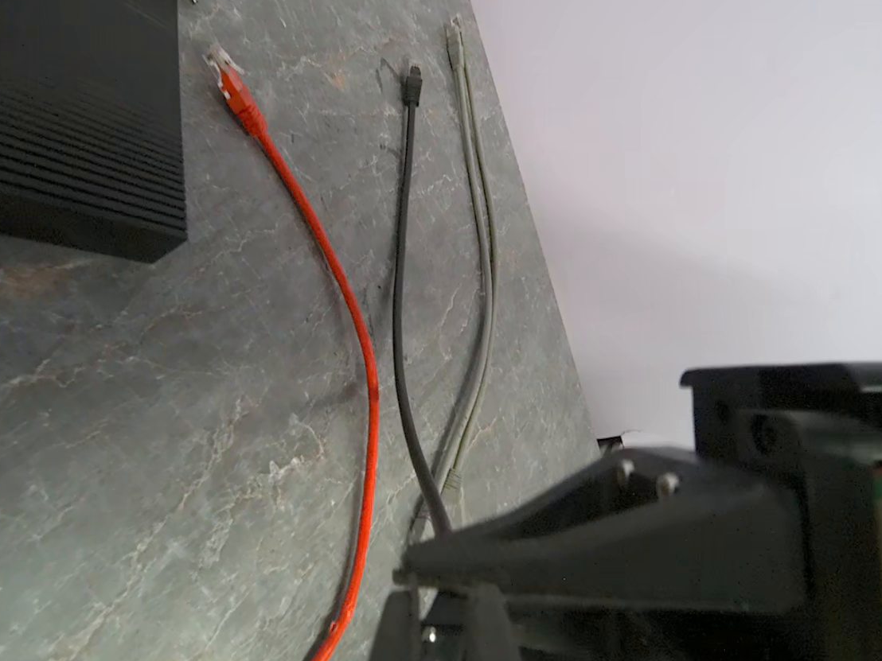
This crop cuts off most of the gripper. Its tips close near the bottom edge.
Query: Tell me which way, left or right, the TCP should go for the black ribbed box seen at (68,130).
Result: left
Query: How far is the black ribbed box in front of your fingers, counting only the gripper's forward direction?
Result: 13.0 cm
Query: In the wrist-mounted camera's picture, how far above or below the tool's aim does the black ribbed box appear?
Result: 5.9 cm up
